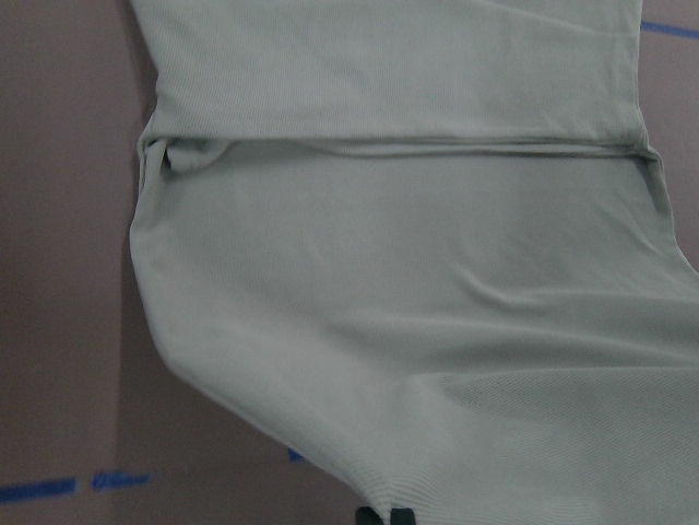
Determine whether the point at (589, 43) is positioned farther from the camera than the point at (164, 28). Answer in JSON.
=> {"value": true}
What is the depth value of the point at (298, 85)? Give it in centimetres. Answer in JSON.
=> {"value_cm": 42}
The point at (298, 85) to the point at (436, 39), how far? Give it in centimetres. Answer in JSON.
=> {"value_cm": 14}
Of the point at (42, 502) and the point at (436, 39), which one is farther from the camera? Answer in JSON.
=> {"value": "point at (436, 39)"}
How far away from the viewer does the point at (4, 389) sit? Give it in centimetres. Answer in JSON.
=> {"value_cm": 34}
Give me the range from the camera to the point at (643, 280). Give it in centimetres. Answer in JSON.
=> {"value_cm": 51}
